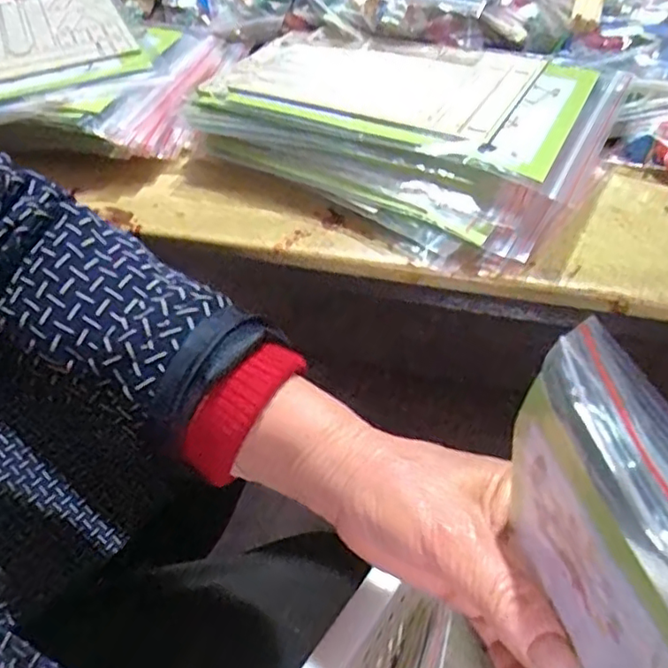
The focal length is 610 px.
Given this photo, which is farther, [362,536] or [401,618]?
[401,618]

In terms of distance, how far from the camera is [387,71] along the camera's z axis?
44.2cm

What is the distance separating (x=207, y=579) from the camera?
0.450 m

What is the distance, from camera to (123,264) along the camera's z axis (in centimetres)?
30.7

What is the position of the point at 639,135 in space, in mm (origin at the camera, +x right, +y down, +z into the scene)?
(207, -134, 408)

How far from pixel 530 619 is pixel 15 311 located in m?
0.260

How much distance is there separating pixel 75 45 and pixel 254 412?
0.356 meters

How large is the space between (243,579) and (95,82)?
0.364 metres

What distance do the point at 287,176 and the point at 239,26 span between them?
22.9cm

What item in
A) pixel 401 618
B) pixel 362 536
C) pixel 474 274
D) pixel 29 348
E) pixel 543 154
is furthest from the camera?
pixel 543 154

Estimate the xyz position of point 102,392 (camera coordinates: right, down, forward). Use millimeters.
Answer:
(-111, 28, 295)

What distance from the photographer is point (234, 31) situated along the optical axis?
54.4 cm

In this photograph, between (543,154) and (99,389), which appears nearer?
(99,389)

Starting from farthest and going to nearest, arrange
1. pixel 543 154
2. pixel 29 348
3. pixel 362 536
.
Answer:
pixel 543 154 → pixel 29 348 → pixel 362 536

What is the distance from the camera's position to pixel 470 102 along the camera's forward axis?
39.2 cm

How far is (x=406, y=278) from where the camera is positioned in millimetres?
363

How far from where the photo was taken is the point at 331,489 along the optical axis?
0.265 metres

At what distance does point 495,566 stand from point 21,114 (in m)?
0.396

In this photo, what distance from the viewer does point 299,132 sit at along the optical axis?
381 millimetres

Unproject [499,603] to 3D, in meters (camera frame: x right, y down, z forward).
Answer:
(0.059, 0.095, 0.216)

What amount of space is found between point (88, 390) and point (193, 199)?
0.552 feet

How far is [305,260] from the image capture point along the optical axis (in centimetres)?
37.1

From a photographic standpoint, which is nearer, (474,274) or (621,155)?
(474,274)
